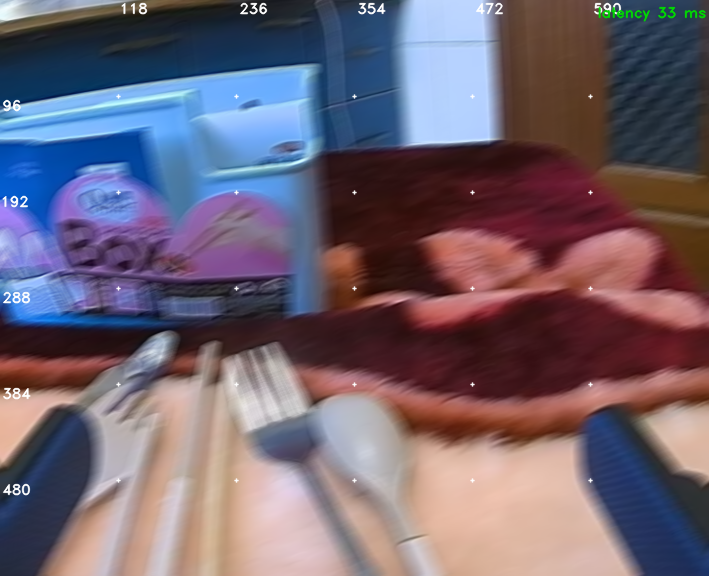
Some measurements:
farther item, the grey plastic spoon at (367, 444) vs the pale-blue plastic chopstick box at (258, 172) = pale-blue plastic chopstick box
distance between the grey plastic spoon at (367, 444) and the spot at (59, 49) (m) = 0.843
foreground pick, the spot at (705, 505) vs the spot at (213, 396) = spot at (705, 505)
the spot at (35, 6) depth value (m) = 0.972
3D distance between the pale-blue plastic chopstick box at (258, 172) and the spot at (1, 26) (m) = 0.692
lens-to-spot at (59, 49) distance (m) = 0.762
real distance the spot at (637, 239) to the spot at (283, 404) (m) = 0.234
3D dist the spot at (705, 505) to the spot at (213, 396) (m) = 0.185
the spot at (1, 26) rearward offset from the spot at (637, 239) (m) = 0.339
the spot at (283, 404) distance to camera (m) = 0.212
